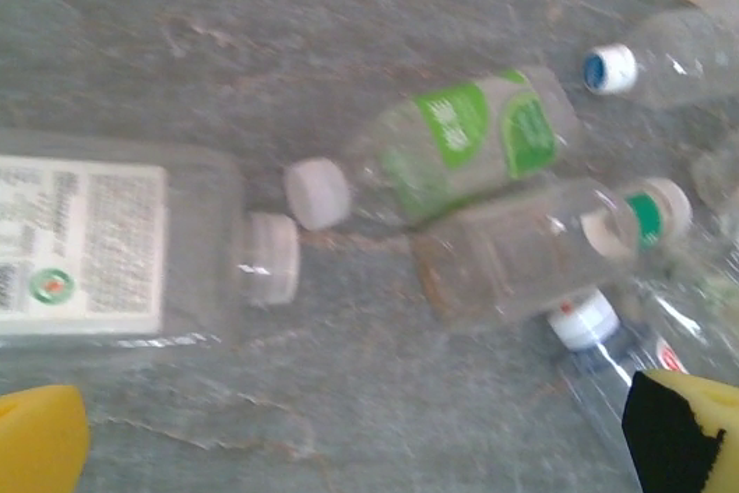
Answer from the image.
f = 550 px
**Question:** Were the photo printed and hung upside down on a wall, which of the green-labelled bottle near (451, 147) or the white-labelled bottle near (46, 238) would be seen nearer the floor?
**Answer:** the green-labelled bottle

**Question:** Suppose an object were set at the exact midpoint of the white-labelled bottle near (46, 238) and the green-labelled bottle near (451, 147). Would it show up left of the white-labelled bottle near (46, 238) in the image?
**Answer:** no

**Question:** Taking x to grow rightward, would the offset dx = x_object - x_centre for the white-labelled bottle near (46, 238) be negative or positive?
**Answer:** negative

